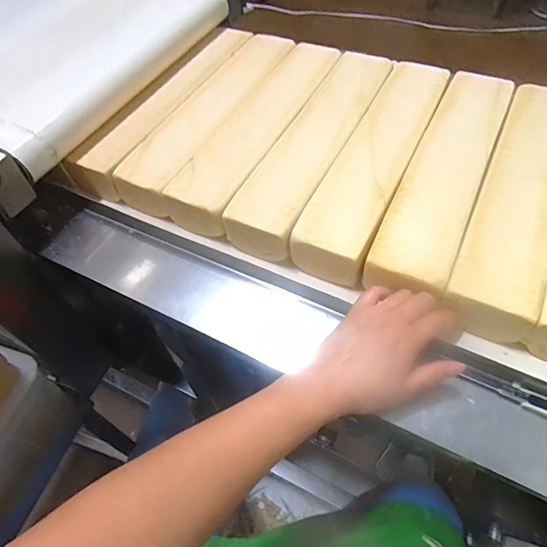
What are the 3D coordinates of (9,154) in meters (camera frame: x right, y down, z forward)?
(-0.277, -0.124, 0.442)

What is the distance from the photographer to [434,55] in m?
2.288

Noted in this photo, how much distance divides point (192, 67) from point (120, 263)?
0.342m

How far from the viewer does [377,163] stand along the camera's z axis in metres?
0.475

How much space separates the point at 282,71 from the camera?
60.6 cm

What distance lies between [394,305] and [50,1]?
2.267 ft

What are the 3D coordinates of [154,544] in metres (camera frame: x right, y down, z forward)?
(-0.071, 0.161, 0.251)

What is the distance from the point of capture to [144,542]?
249mm

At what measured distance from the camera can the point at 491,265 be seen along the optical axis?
388mm

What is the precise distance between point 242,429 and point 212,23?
0.649 meters

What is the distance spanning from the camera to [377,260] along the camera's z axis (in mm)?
403

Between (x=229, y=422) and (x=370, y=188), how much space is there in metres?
0.279

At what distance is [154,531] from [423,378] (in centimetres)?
22.6

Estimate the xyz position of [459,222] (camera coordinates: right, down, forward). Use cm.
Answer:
(18.5, -5.1, 42.0)

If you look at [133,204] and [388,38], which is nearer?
[133,204]

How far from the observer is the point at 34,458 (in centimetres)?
55.5

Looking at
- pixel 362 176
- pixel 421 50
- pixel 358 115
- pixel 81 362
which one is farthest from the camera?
pixel 421 50

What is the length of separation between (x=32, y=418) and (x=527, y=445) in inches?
21.80

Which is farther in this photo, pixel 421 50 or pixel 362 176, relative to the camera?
pixel 421 50

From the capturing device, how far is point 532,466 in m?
0.333

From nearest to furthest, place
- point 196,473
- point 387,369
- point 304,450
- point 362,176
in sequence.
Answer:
1. point 196,473
2. point 387,369
3. point 362,176
4. point 304,450

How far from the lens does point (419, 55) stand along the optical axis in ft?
7.608

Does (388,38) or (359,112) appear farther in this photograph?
(388,38)
